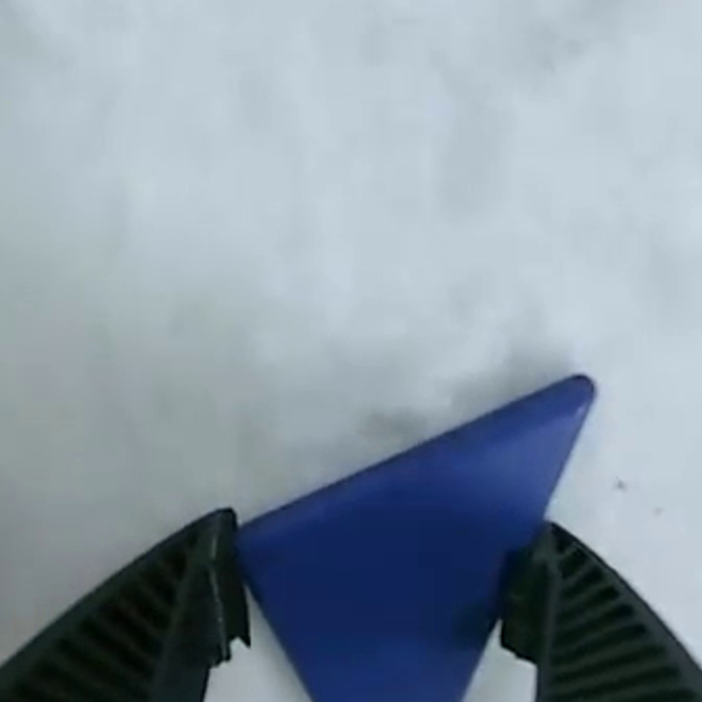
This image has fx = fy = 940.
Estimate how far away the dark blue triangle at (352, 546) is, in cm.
11.4
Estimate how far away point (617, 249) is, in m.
0.104
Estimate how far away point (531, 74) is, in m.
0.100
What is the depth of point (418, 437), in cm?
11.3
